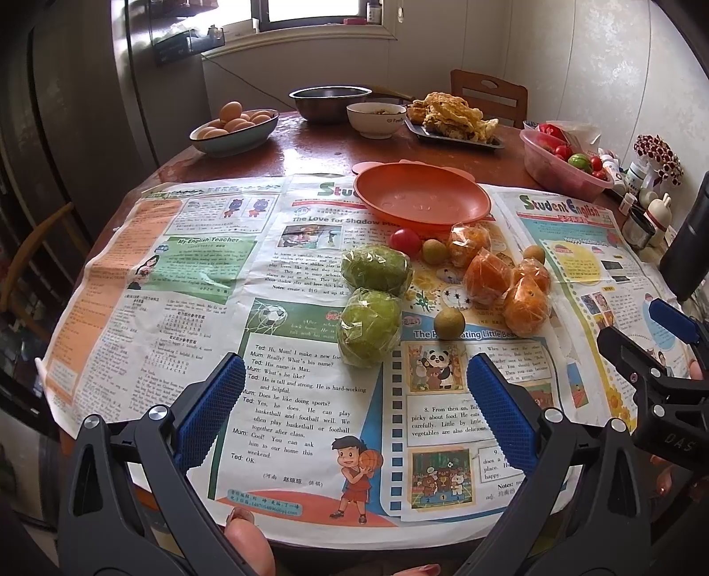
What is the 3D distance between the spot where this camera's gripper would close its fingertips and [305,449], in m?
0.069

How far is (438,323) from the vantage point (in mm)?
183

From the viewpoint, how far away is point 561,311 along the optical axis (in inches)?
8.05

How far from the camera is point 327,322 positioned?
0.656ft

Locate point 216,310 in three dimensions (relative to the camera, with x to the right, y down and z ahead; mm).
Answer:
(-113, 22, 203)

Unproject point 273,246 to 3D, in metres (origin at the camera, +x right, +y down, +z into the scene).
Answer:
(-0.077, -0.036, 0.252)

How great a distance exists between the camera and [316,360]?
0.588 ft

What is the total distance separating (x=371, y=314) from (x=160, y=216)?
326 millimetres

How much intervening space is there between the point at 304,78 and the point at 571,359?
4.422ft

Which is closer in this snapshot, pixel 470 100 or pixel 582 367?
pixel 582 367

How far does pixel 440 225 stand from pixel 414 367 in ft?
0.435

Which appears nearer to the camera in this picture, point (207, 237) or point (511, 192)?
point (207, 237)

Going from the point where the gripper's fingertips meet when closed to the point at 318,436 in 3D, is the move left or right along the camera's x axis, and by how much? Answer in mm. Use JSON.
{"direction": "left", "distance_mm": 21}

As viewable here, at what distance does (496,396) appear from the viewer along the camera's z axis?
8.1 cm

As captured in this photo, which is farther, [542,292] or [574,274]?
[574,274]

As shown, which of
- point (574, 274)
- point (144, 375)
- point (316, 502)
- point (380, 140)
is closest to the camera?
point (316, 502)

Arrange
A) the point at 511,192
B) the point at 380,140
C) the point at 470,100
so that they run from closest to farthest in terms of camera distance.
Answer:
the point at 511,192, the point at 380,140, the point at 470,100

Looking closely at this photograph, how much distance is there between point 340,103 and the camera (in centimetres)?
46.3

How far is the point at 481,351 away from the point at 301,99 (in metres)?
0.559

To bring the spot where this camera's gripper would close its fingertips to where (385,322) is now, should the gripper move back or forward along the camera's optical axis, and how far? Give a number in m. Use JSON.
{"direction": "forward", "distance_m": 0.029}

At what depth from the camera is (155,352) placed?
6.87 inches

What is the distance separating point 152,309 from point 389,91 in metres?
1.272

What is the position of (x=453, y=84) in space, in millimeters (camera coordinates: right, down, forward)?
(426, -850, 887)

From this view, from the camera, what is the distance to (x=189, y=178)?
0.374 meters

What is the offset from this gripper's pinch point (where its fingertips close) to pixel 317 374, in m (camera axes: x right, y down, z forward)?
(-0.024, 0.025, 0.042)

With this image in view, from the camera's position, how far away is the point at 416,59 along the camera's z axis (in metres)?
0.944

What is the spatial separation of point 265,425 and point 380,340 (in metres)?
0.089
